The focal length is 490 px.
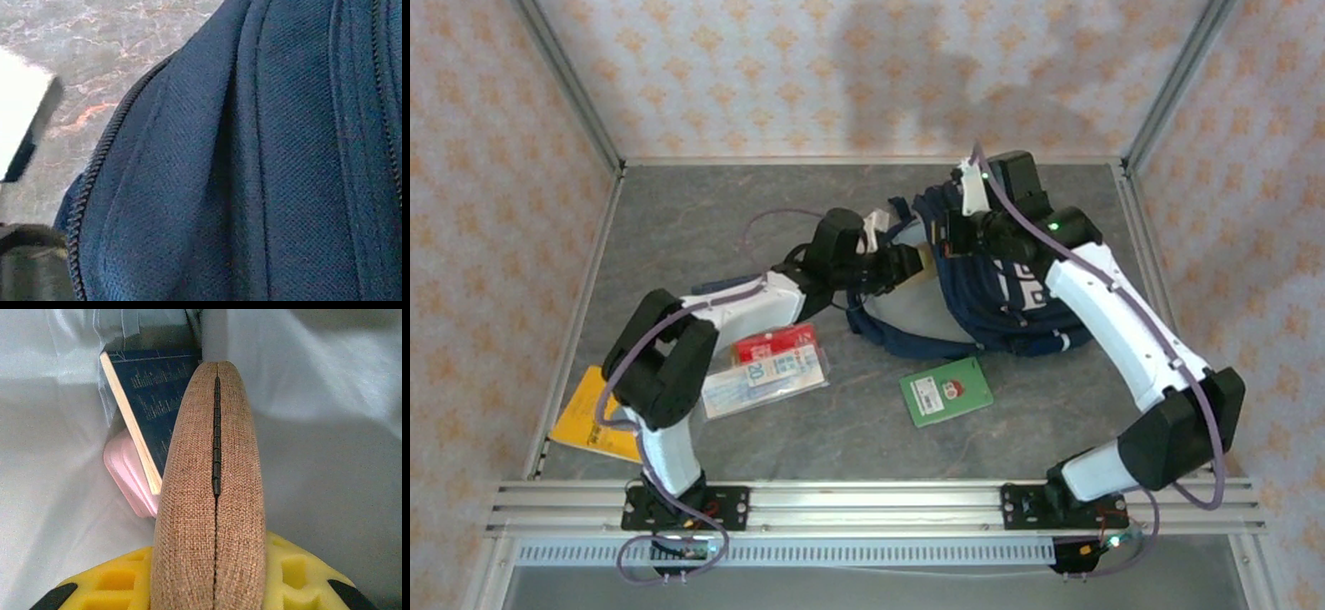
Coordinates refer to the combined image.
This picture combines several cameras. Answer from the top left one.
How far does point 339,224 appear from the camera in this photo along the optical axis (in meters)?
0.112

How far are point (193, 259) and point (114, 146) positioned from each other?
0.031 metres

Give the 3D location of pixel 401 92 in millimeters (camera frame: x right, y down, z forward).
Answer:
(45, -13, 115)

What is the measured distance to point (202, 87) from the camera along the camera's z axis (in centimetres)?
11.5

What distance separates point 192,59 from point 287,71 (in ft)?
0.076

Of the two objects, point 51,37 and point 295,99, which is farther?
point 51,37

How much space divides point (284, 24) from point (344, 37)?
0.015 m

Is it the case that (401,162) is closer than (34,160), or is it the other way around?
(401,162)

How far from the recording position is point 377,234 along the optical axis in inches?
4.39

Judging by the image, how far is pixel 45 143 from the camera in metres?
0.416

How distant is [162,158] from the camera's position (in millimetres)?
106

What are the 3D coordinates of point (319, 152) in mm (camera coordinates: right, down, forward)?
(27, 1, 117)

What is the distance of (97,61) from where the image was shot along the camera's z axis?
0.429 metres

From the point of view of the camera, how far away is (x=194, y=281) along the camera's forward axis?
10.7 cm

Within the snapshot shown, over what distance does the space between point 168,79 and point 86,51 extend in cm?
34.2

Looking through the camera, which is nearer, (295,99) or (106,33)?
(295,99)

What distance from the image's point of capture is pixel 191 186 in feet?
0.344
